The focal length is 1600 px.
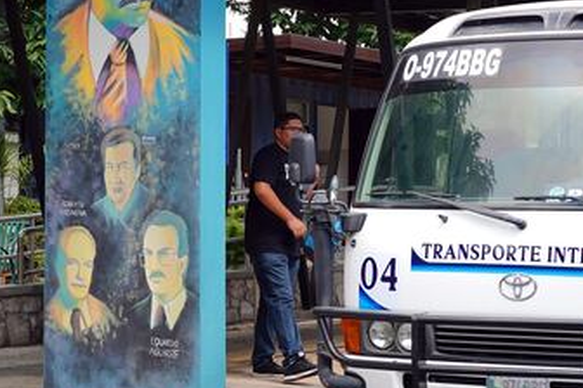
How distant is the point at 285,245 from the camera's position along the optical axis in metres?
12.2

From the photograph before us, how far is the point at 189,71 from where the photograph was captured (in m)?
10.3

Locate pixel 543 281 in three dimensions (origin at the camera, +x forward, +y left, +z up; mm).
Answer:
(7886, -1246, -434)

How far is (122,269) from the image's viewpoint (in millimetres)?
10550

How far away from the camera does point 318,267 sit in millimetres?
12379

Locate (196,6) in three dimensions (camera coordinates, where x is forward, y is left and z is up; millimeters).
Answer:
(10211, 599, 1195)

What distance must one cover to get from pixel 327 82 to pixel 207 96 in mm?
16606

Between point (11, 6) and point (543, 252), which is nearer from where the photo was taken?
point (543, 252)

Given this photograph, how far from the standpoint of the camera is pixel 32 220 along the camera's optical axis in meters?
16.9

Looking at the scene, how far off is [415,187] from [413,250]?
444 mm

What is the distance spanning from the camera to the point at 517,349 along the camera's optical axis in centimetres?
794

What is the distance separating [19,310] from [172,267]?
16.2 ft

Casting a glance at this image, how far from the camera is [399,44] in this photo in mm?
27987

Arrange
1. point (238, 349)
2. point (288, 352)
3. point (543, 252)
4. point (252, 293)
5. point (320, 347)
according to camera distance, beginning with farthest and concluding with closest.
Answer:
point (252, 293), point (238, 349), point (288, 352), point (320, 347), point (543, 252)

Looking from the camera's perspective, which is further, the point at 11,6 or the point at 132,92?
the point at 11,6

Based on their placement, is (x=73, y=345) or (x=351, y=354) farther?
(x=73, y=345)

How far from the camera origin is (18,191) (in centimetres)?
2510

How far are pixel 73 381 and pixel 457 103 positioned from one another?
3.57 metres

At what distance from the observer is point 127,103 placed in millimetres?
10567

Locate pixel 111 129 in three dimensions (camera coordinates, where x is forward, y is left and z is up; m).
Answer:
(10.66, 1.18, 0.43)

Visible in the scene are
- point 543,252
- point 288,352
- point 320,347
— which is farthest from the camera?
point 288,352

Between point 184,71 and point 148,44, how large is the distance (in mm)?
368

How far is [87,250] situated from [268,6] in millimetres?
7766
